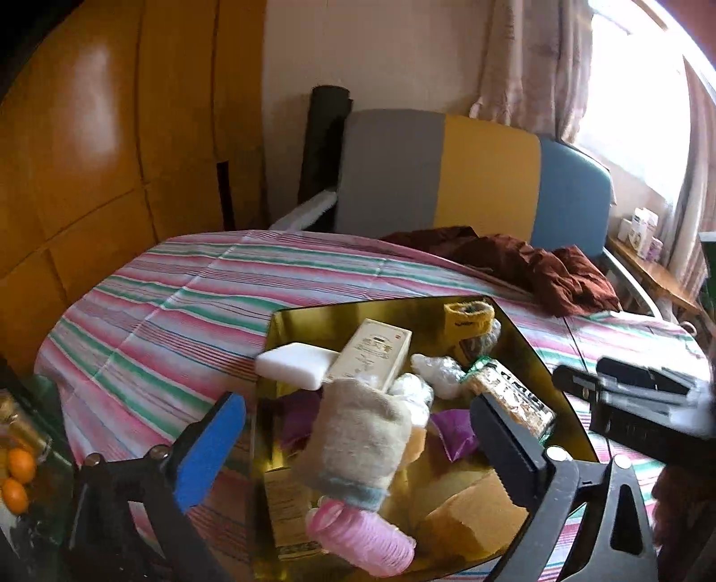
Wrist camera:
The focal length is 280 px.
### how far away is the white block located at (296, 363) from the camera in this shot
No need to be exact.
around 22 centimeters

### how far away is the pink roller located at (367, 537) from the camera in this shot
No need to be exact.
around 12 centimeters

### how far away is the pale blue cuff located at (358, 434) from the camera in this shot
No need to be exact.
around 14 centimeters

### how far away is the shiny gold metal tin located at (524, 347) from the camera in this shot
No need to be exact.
around 26 centimeters

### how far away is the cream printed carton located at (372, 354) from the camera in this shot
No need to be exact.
around 25 centimeters

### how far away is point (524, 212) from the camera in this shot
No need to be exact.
around 83 centimeters

